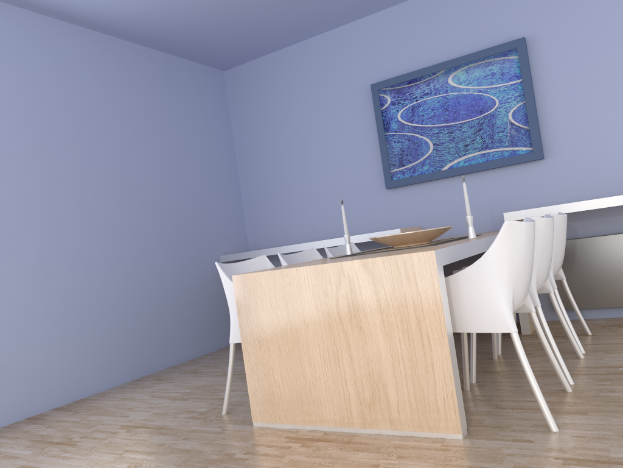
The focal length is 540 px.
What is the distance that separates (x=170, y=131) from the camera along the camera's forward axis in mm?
4732

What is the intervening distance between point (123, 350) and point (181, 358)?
598mm

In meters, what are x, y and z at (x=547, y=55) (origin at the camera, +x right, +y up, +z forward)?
(1.72, 1.30, 3.94)

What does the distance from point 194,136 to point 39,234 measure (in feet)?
6.01

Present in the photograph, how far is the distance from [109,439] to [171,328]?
179 centimetres

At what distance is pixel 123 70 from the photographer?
438cm

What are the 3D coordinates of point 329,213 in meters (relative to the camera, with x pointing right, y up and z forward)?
(0.16, 0.19, 4.95)

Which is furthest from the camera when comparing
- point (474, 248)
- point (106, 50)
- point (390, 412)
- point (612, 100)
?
point (106, 50)

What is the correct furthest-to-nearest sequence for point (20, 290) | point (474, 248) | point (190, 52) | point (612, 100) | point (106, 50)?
point (190, 52)
point (106, 50)
point (612, 100)
point (20, 290)
point (474, 248)

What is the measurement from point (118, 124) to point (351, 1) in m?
2.10

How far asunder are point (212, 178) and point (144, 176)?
820 mm

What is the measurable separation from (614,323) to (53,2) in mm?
4375

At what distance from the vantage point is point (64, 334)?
3640 mm

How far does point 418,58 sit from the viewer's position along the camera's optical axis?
444 cm

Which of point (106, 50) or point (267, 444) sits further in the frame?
point (106, 50)

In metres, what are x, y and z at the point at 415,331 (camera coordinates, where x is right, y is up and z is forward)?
(0.40, -0.38, 2.10)

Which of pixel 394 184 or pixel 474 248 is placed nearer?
pixel 474 248

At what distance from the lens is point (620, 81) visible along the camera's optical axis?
371 centimetres

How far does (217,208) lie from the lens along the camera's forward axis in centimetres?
513

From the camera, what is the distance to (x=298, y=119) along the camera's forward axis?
507cm

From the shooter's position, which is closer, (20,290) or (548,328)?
(548,328)

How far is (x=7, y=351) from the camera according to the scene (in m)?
3.31

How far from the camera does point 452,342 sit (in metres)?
2.08
